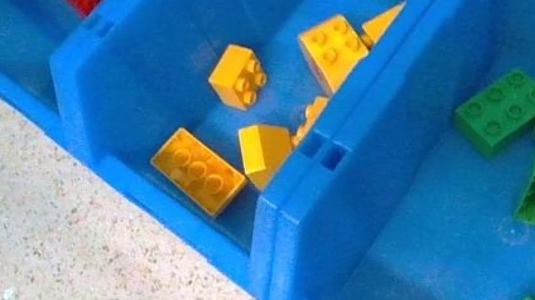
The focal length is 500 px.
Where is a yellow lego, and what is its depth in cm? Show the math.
Pixel: (189, 164)
Opposite edges: (182, 189), (215, 152)
Apparent span = √((215 − 182)² + (189 − 152)²) = 50 px
Actual span ≈ 3.2 cm
Distance from the camera = focal length × actual span ÷ apparent span = 500 × 3.2 ÷ 50 = 32.0 cm
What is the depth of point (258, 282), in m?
0.23
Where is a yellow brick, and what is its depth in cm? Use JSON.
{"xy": [265, 144], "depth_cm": 30.5}
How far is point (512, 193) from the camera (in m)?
0.29
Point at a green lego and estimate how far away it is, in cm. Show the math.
Pixel: (504, 110)
Opposite edges: (487, 88), (521, 133)
Apparent span = √((521 − 487)² + (133 − 88)²) = 56 px
Actual span ≈ 3.3 cm
Distance from the camera = focal length × actual span ÷ apparent span = 500 × 3.3 ÷ 56 = 29.5 cm
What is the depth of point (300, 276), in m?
0.22
